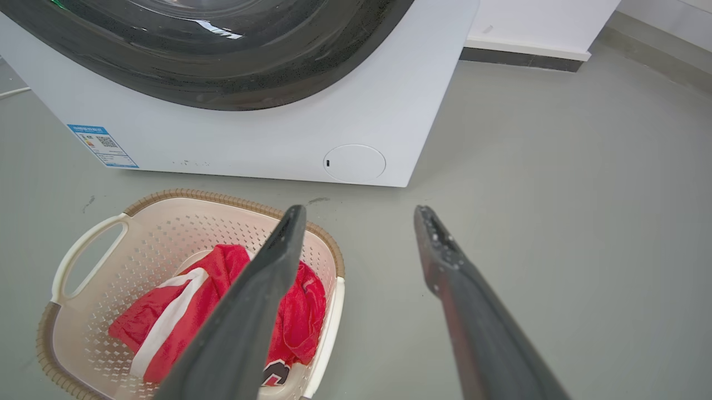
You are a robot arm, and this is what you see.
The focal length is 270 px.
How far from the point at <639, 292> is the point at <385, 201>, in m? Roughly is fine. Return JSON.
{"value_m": 0.52}

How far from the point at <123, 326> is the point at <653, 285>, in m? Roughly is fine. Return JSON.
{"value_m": 0.90}

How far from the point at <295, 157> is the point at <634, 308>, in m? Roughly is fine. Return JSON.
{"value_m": 0.69}

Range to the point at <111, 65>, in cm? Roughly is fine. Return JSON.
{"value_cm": 32}

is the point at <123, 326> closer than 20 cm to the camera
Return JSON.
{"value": false}

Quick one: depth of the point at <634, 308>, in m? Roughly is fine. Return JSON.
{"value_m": 0.48}

